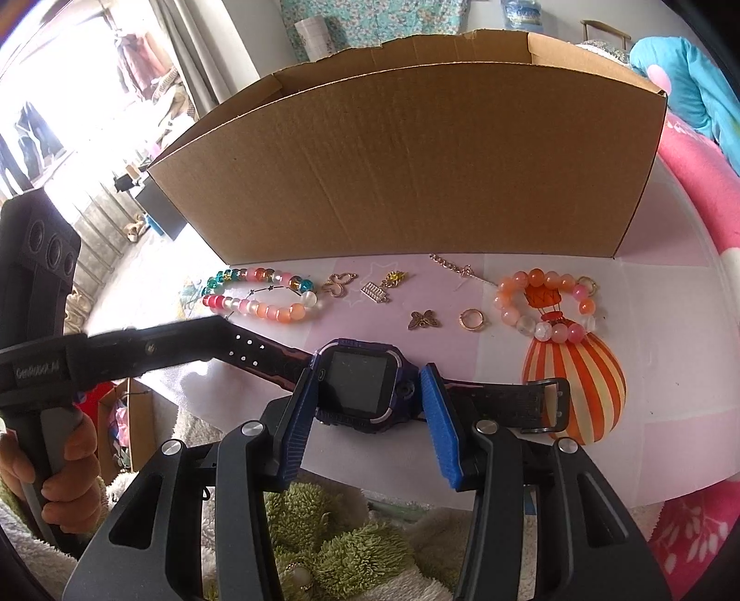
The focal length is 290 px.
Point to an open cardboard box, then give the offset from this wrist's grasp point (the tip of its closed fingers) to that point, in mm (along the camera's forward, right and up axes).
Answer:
(416, 176), offset (-9, 21, 96)

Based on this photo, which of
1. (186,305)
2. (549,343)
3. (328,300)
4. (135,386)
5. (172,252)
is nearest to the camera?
(549,343)

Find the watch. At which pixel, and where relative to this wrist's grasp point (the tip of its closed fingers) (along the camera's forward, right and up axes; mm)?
(361,387), offset (-8, -4, 1)

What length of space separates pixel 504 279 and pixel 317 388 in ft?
0.354

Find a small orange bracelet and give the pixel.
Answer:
(545, 301)

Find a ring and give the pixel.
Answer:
(473, 319)

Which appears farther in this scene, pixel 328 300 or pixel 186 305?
pixel 186 305

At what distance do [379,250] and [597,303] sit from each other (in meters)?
0.135

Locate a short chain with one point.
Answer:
(455,268)

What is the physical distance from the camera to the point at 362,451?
11.9 centimetres

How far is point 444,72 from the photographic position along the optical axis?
72 mm

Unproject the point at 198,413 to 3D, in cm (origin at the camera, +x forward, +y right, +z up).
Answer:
(15.4, -11.1, -7.0)

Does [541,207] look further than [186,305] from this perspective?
No

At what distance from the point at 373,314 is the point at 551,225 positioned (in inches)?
4.36

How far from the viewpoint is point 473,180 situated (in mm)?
114

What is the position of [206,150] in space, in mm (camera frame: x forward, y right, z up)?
(117, -85, 82)

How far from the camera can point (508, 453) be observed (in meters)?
0.062

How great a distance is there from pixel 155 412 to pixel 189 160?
0.991 metres

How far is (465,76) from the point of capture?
7.2 centimetres

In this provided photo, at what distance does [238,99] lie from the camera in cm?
19.9

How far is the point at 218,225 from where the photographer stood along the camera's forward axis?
0.575ft

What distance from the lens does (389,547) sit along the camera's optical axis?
11.4 centimetres
